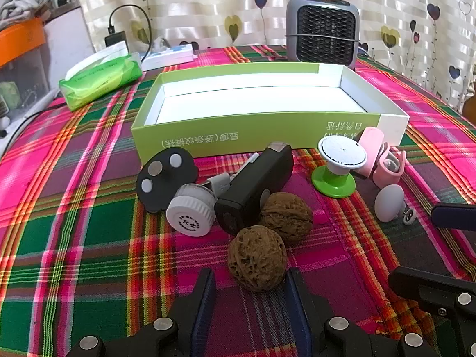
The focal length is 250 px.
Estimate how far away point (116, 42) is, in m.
0.36
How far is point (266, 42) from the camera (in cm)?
52.4
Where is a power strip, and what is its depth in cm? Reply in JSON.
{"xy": [168, 56], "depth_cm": 39.8}
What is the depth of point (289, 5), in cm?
28.7
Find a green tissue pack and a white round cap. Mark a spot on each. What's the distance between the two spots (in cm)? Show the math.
Green tissue pack: pixel (100, 80), depth ~ 30.6 cm
White round cap: pixel (191, 216), depth ~ 13.3 cm
Gap in the image plane ~ 28.9 cm
Depth gap = 30.6 - 13.3 = 17.3 cm
Distance = sqrt(gap in the image plane**2 + depth gap**2) = sqrt(28.9**2 + 17.3**2) = 33.7 cm
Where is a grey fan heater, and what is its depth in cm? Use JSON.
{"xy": [322, 29], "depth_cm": 30.1}
